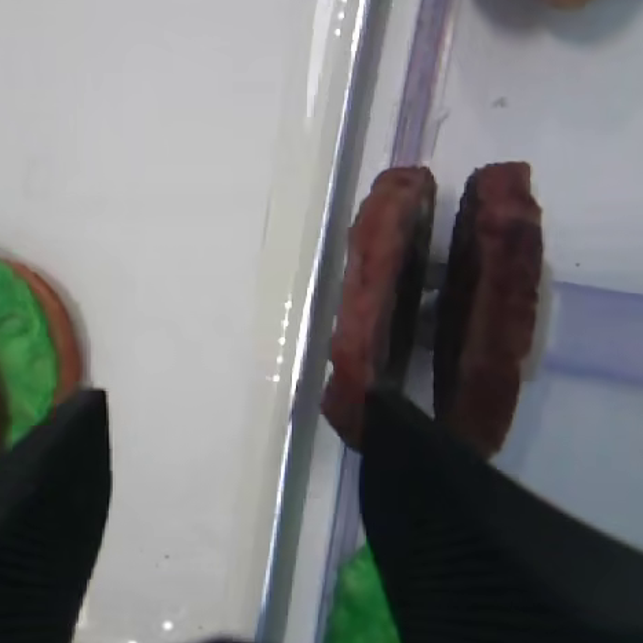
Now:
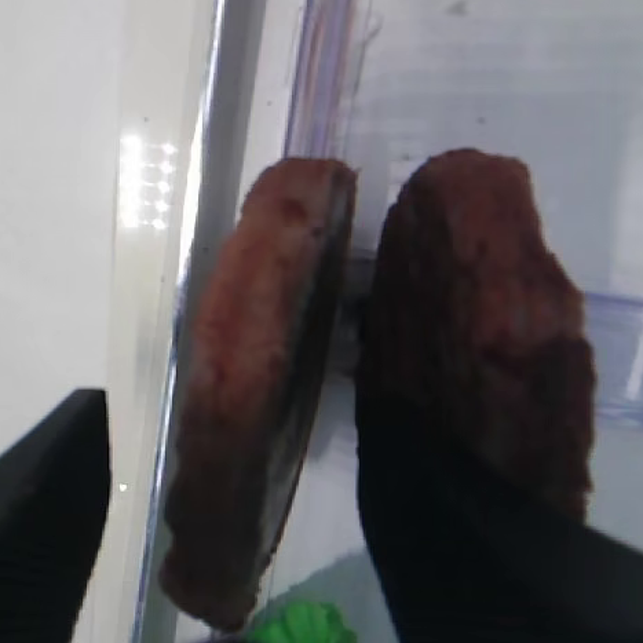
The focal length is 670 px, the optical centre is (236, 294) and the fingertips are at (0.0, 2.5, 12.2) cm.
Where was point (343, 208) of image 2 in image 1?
[427, 207]
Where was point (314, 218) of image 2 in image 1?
[415, 187]
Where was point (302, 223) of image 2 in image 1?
[408, 188]
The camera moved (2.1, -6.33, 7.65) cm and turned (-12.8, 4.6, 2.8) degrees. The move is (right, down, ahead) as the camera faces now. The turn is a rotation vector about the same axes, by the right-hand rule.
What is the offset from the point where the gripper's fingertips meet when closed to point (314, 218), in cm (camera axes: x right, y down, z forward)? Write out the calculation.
In image 1: (415, 187)
Lens distortion: small
With the camera's turn undone = (415, 187) rotated by (12.8, -4.6, -2.8) degrees = (358, 21)
Disparity in y = 21 - 218 = -197 px
Pixels from centre = 21 - 294 = -273 px
Depth = (focal length × move down - pixels from centre × move ahead) / disparity = (670 × (-6.33) - (-273) × 7.65) / (-197) = (-4241.1 - (-2088.45)) / (-197) = -2152.65 / (-197) = 10.9 cm
Right of the camera = (x - centre x) × depth / focal length = (314 - 236) × 10.9 / 670 = 1.3 cm
Down from the camera = (y - centre y) × depth / focal length = (218 - 294) × 10.9 / 670 = -1.2 cm
From the fingertips = (right, down, depth) - fingertips = (1.3, -1.2, 10.9) - (0.0, 2.5, 12.2) = (1.3, -3.7, -1.3) cm
Would closing now pinch that exact spot? no
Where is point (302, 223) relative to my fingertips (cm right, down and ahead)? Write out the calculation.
In image 1: (408, 188)
Lens distortion: small
With the camera's turn undone = (408, 188) rotated by (12.8, -4.6, -2.8) degrees = (351, 22)
Disparity in y = 22 - 223 = -201 px
Pixels from centre = 22 - 294 = -272 px
Depth = (focal length × move down - pixels from centre × move ahead) / disparity = (670 × (-6.33) - (-272) × 7.65) / (-201) = (-4241.1 - (-2080.8)) / (-201) = -2160.3 / (-201) = 10.7 cm
Right of the camera = (x - centre x) × depth / focal length = (302 - 236) × 10.7 / 670 = 1.1 cm
Down from the camera = (y - centre y) × depth / focal length = (223 - 294) × 10.7 / 670 = -1.1 cm
From the fingertips = (right, down, depth) - fingertips = (1.1, -1.1, 10.7) - (0.0, 2.5, 12.2) = (1.1, -3.6, -1.5) cm
Would closing now pinch that exact spot? no
